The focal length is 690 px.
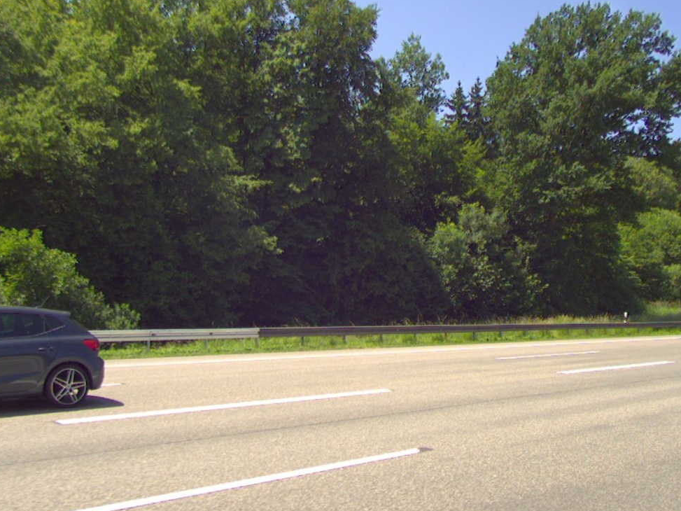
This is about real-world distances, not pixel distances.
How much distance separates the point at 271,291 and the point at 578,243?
28.1 metres

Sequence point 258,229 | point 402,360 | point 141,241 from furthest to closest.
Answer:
point 258,229 > point 141,241 > point 402,360

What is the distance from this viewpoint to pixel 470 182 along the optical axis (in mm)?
53646

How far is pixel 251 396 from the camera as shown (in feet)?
36.5

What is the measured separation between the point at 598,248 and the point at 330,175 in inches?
1160

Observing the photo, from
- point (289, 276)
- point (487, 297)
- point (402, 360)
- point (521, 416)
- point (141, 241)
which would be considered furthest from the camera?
point (487, 297)

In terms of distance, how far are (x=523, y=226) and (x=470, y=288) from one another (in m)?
12.3

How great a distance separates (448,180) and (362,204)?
46.8 feet

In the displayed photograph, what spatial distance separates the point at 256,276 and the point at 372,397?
2725 centimetres

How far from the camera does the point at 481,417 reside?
9.33 metres

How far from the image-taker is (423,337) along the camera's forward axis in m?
28.9

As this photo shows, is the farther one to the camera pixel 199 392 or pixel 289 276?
pixel 289 276

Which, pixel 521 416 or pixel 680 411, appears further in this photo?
pixel 680 411

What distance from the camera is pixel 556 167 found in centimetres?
5427

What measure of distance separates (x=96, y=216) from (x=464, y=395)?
73.1 ft

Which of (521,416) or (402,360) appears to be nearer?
(521,416)

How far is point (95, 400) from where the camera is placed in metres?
10.4

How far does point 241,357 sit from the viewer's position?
64.9ft

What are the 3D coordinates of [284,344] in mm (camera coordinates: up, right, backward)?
(-2969, -1950, -23856)

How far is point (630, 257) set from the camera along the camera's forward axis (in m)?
68.7

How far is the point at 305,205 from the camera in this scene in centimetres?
4114

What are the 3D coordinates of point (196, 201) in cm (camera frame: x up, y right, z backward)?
(248, -693, -3342)

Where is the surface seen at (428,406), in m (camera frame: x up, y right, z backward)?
(-2.17, 1.32, -10.30)
